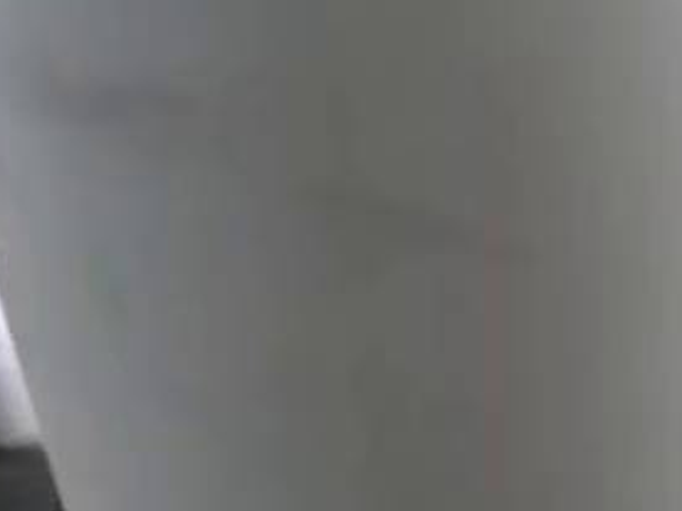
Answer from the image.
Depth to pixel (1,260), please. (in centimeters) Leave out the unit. 6.0
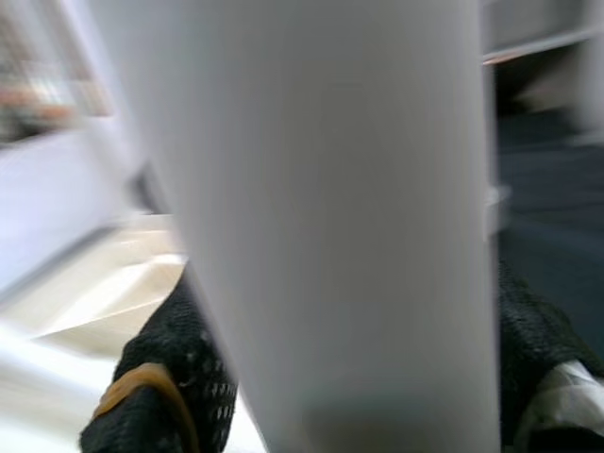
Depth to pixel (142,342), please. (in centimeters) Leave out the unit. 6.1
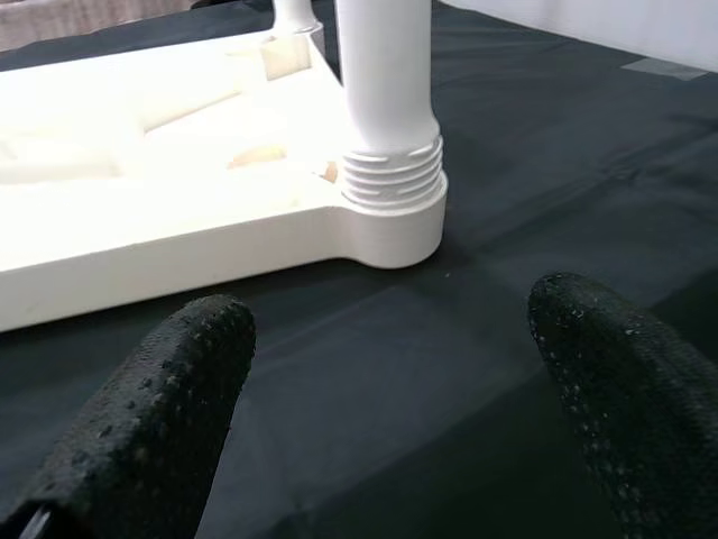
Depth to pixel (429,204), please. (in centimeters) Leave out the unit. 23.4
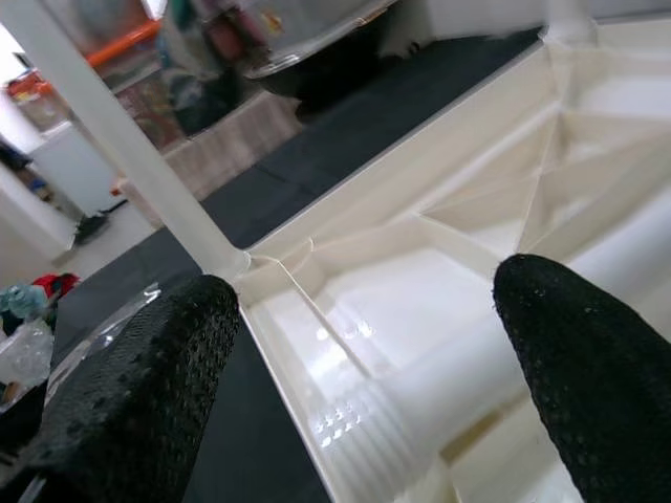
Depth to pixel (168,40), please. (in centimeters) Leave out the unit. 97.0
